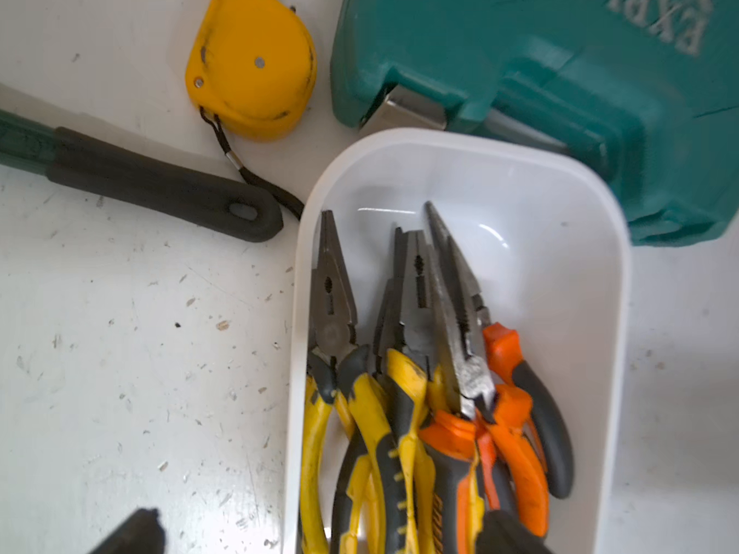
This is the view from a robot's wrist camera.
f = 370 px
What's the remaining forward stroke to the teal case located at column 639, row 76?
155 millimetres
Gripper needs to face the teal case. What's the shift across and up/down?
Right by 161 millimetres; up by 107 millimetres
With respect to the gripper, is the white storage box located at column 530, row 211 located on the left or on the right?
Right
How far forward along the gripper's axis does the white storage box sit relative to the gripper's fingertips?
139 millimetres
